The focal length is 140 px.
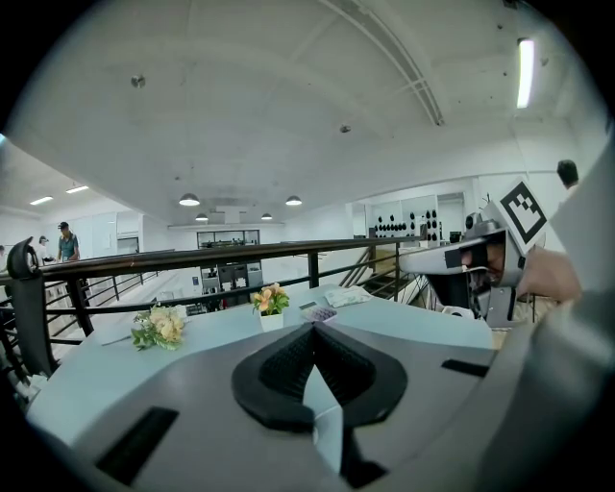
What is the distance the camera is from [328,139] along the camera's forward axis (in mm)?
2883

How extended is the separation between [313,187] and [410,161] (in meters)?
2.99

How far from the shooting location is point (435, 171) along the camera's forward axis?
2.21 metres

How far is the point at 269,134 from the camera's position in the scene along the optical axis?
2603mm

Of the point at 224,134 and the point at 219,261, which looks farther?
the point at 224,134

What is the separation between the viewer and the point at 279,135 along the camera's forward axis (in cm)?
266.7

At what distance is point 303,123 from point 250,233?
5.18 meters

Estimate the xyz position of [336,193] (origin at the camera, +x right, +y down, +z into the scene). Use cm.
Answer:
(83.0, -172.3, 429.6)

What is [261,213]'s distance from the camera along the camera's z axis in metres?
6.42

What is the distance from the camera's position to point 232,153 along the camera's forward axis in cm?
296.8

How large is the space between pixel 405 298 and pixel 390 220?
3583 mm

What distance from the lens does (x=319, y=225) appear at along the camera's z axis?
17.377 feet

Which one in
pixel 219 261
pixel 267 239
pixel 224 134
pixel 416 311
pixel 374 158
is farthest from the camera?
pixel 267 239

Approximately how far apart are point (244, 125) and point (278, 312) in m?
3.46

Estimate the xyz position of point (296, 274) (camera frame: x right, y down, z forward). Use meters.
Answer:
(-0.557, 1.043, 5.903)

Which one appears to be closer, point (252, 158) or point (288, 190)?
point (252, 158)

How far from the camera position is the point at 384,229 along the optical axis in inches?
179.80

